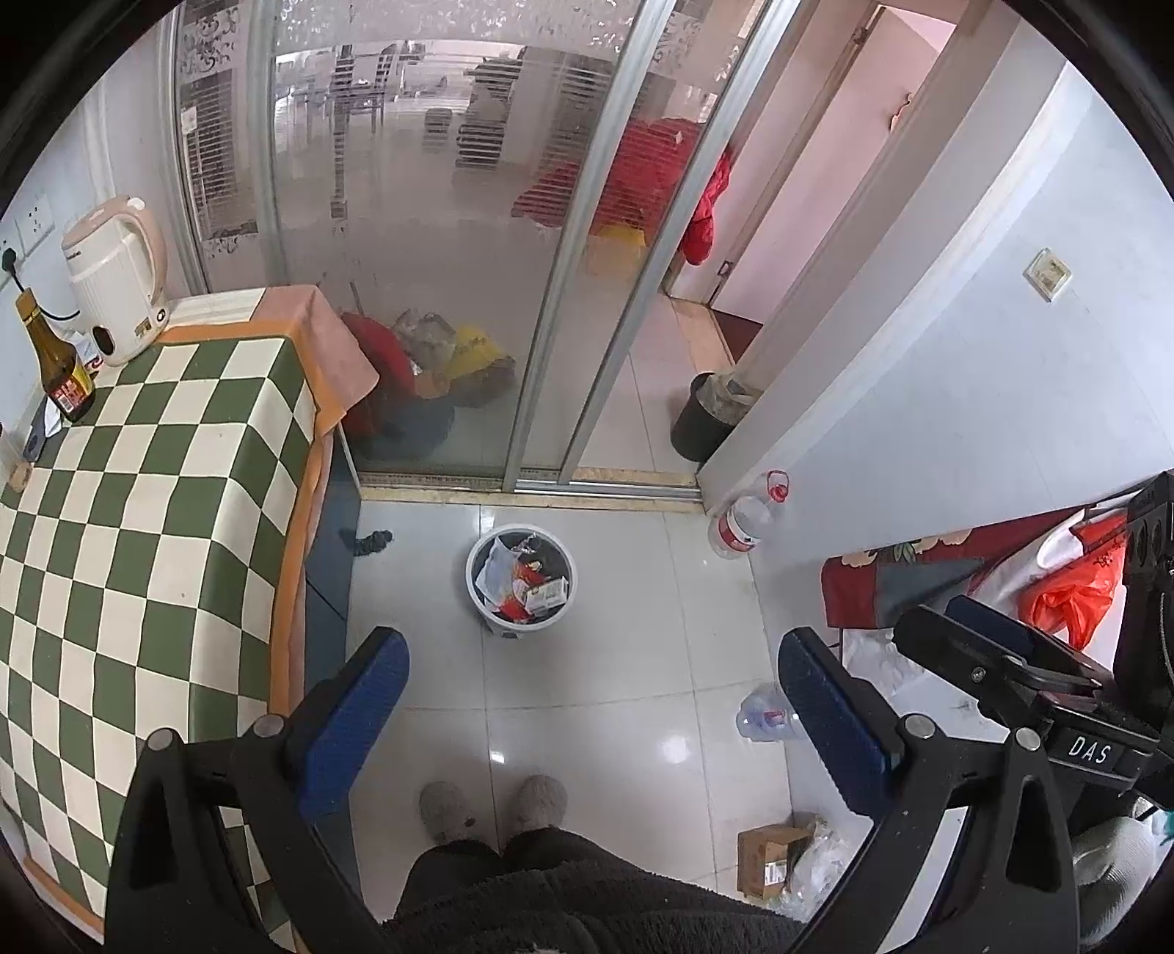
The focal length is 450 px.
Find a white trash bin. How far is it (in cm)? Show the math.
Pixel: (511, 534)
Opposite edges: (494, 529), (547, 626)
Size in the image = sqrt((547 - 494)^2 + (626 - 529)^2) = 111 px
Physical size ≈ 24.8 cm
Distance from the camera = focal length * physical size / size in the image = 450 * 24.8 / 111 = 100.5 cm
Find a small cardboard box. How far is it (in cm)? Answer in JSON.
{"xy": [768, 849], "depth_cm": 84.9}
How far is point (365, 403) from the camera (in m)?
0.97
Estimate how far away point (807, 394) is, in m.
1.03
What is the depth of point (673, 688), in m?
1.19
